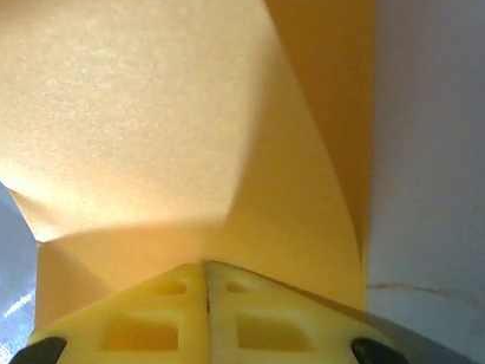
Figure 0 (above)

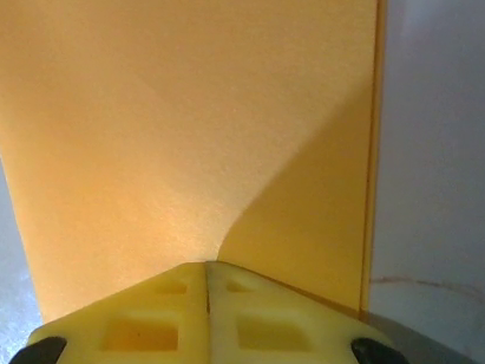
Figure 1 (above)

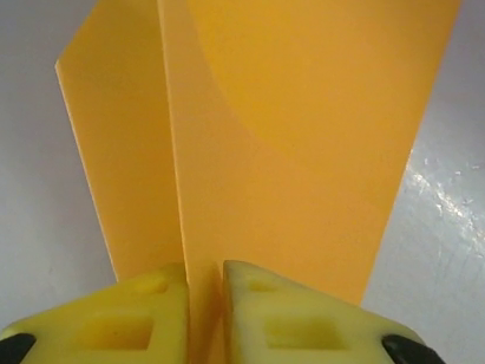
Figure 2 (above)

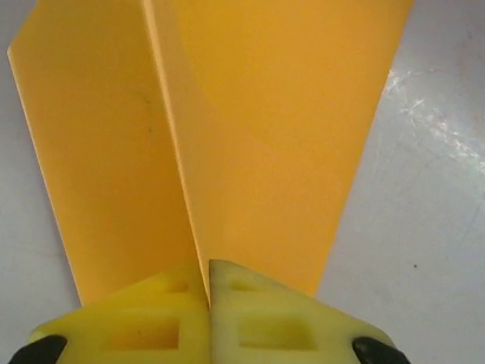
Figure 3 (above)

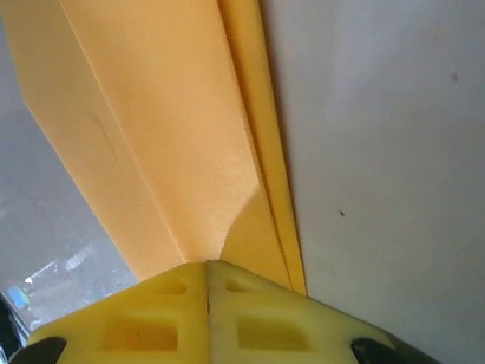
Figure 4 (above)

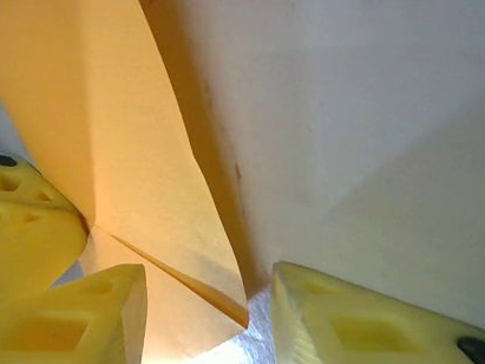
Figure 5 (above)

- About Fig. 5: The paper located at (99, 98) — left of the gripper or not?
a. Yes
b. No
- a
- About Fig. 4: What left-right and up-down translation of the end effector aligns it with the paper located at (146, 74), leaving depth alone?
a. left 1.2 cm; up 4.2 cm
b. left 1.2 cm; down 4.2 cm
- a
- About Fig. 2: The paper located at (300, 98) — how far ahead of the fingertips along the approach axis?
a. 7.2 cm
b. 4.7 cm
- b
